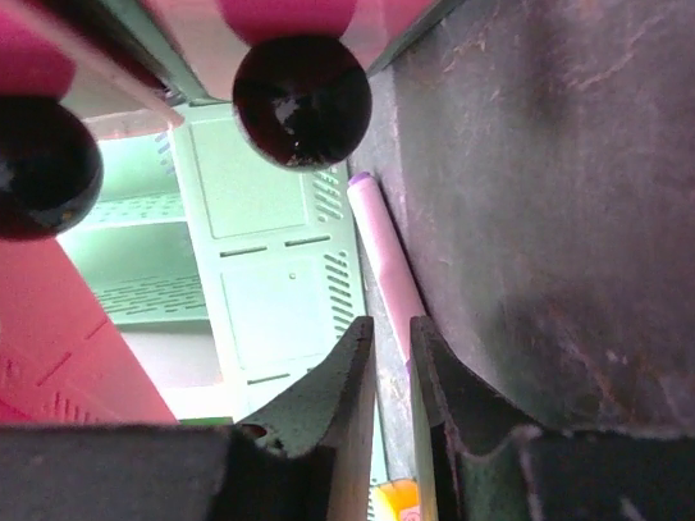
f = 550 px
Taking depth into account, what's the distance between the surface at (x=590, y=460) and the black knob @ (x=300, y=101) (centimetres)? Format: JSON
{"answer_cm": 10}
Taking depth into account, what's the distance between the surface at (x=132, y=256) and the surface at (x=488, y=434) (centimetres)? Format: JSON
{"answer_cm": 53}
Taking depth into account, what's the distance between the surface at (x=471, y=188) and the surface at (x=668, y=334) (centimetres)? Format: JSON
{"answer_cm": 7}
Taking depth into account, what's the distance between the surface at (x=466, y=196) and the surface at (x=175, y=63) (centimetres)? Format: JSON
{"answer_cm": 7}
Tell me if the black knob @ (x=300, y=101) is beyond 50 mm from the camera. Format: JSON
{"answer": true}
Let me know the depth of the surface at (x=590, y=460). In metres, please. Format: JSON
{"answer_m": 0.03}
